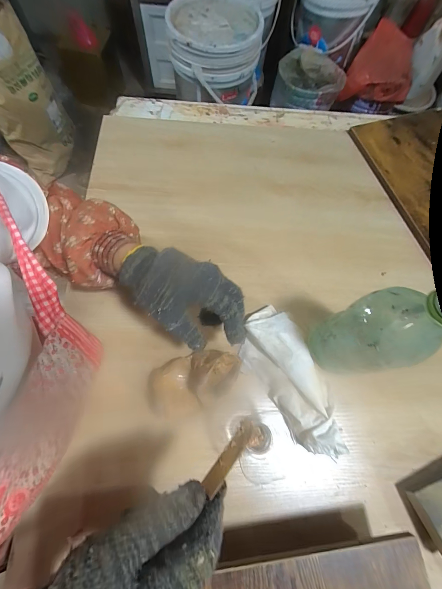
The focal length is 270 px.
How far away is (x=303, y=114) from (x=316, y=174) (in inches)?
6.00

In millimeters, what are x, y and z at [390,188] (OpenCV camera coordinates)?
(293, -184, 461)

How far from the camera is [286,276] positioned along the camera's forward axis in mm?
407

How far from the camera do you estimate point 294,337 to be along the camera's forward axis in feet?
1.120

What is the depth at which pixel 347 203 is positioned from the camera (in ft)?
1.496

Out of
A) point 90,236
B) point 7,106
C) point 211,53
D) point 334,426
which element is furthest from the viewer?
point 7,106

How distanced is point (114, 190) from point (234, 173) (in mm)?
205

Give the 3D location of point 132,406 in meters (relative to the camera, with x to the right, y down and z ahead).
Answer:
(-0.108, 0.137, 0.326)

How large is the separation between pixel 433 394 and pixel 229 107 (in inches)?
22.98

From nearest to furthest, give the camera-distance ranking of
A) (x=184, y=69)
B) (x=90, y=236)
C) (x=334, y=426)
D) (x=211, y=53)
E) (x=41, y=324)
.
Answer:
(x=41, y=324), (x=90, y=236), (x=334, y=426), (x=211, y=53), (x=184, y=69)

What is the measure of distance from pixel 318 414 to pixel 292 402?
31mm

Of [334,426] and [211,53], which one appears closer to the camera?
[334,426]

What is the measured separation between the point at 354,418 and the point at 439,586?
182mm

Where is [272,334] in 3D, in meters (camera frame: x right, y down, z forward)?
(0.067, 0.051, 0.343)

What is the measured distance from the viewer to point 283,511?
0.304 m

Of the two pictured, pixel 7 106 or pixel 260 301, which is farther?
pixel 7 106

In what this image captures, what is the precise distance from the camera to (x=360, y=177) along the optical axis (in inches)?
18.51

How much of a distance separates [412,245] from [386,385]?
23.1cm

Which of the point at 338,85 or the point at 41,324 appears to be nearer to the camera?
the point at 41,324

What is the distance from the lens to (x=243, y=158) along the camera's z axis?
0.469 m

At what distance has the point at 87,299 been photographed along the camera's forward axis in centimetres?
37.4

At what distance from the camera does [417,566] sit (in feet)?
0.801

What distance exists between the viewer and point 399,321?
0.747ft
